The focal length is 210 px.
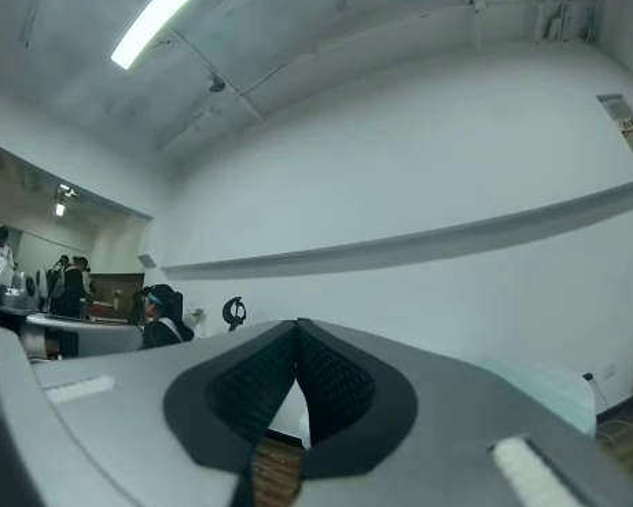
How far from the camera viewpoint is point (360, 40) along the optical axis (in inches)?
46.62

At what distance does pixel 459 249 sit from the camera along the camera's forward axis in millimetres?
1171

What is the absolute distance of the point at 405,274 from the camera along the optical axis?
1292 millimetres

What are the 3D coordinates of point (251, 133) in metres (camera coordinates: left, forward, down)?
(0.721, 2.020, -1.335)

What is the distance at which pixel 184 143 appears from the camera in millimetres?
2258

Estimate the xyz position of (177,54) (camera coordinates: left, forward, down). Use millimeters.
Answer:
(1329, 1188, -1882)

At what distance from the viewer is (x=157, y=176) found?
2356 millimetres

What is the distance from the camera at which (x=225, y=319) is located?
129.7cm

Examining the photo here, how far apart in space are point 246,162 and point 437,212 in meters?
1.814

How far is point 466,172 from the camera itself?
42.07 inches

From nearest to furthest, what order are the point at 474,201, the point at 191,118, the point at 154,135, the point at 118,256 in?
the point at 474,201
the point at 191,118
the point at 154,135
the point at 118,256

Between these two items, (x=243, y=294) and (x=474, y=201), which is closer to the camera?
(x=474, y=201)

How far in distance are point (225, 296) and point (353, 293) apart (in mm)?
1242

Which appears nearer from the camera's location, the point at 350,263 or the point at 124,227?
the point at 350,263

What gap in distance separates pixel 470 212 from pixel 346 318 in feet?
3.302

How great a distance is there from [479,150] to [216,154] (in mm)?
2708

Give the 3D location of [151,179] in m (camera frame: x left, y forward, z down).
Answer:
(2.314, 2.282, -0.980)

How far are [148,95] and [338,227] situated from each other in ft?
8.786

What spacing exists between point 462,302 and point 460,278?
14.6cm

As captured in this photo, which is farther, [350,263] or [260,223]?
[260,223]

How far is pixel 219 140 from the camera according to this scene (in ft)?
7.498

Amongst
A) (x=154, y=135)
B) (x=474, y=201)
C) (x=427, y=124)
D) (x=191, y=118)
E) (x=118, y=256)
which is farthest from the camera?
(x=118, y=256)

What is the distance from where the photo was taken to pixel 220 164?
2172mm
